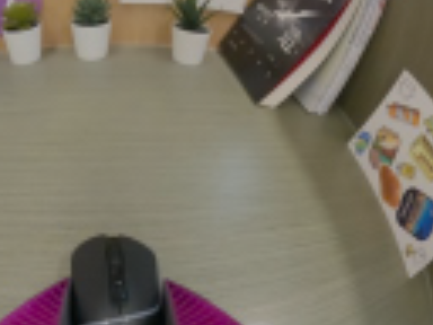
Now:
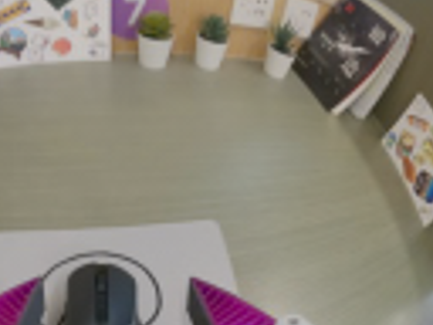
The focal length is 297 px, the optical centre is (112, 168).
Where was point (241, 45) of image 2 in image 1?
[145, 30]
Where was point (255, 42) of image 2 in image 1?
[162, 24]
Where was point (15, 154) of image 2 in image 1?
out of view
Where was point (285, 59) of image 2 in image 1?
[198, 39]
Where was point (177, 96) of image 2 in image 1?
[26, 91]
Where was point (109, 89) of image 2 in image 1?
out of view
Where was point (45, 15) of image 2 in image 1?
out of view
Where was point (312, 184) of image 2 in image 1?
[171, 204]
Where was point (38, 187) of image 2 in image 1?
out of view
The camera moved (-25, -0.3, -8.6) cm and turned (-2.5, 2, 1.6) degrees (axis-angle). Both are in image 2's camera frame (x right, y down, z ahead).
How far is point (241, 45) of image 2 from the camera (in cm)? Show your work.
Match in image 1: (145, 30)
Lens distortion: too large to triangulate
Estimated depth ≈ 56.5 cm
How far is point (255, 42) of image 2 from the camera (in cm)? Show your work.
Match in image 1: (162, 24)
Lens distortion: too large to triangulate
Estimated depth ≈ 55.7 cm
